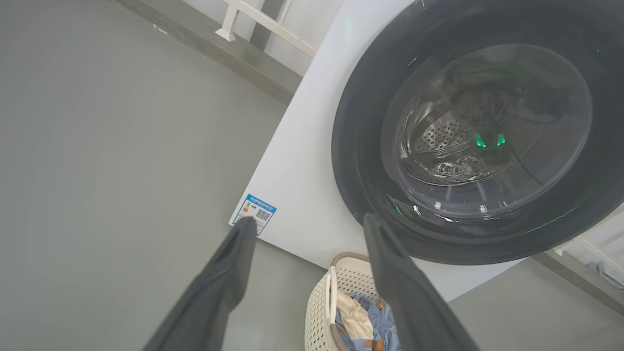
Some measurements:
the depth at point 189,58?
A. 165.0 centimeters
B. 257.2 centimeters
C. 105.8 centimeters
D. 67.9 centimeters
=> C. 105.8 centimeters
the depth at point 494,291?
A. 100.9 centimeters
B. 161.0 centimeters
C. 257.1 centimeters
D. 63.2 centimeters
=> A. 100.9 centimeters
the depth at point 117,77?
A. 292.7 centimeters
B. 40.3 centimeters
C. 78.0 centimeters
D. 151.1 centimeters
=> C. 78.0 centimeters
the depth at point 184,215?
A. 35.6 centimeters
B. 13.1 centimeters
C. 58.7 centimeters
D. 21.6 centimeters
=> C. 58.7 centimeters
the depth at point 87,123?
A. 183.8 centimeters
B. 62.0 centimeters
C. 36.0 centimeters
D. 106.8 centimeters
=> B. 62.0 centimeters
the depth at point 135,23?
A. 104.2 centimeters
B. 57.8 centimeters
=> A. 104.2 centimeters
